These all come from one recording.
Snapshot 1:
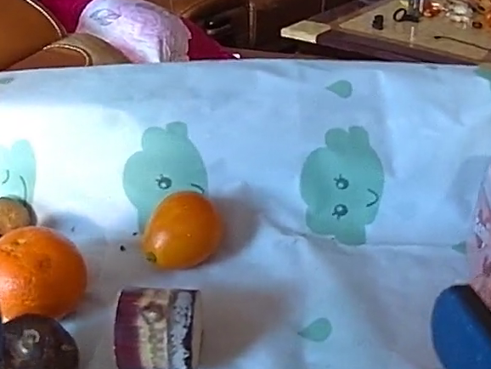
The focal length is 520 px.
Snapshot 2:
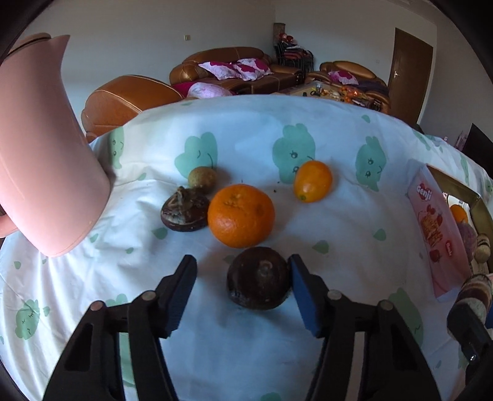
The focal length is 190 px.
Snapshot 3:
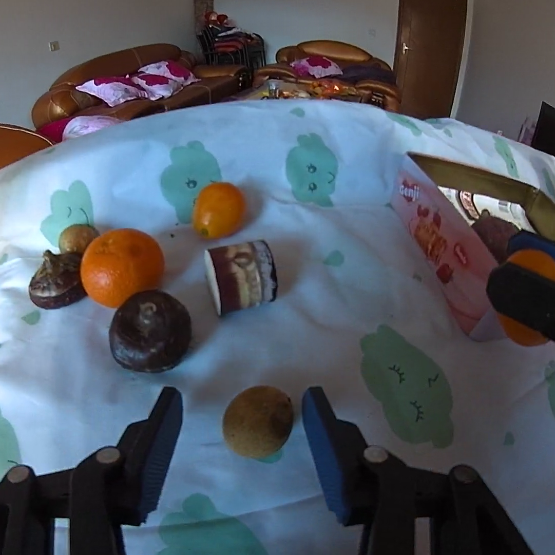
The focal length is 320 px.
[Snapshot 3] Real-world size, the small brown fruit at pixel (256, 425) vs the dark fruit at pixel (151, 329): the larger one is the dark fruit.
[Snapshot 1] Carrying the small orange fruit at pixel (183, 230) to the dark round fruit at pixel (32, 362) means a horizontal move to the left in the frame.
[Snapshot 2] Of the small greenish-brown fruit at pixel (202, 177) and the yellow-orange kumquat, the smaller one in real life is the small greenish-brown fruit.
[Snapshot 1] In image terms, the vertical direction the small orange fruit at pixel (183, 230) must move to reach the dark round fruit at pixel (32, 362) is down.
